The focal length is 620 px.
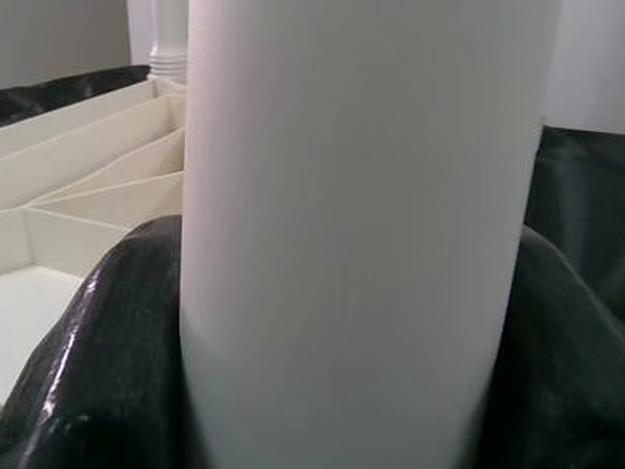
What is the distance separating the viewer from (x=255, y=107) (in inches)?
2.17

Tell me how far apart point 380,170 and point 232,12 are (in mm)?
20

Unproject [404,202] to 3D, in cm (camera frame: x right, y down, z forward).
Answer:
(0.8, -0.3, 5.5)

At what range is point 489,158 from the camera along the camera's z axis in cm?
5.7

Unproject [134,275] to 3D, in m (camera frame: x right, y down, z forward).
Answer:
(-0.020, 0.004, 0.066)

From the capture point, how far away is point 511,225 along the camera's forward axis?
0.061 meters

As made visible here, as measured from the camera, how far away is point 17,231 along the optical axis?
1.021 ft

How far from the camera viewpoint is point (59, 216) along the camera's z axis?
1.059 ft

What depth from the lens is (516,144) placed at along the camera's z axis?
0.059 metres

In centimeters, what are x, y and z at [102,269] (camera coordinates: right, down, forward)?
(-2.4, 0.4, 6.9)

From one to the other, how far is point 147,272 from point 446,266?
3.2 cm

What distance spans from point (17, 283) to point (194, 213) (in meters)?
0.279

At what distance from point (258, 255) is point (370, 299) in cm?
1.1

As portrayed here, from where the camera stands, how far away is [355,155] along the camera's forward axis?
0.178 feet

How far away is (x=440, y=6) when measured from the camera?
0.172 feet

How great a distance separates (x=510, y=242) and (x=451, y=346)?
0.012 m

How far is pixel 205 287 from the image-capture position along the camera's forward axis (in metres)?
0.060
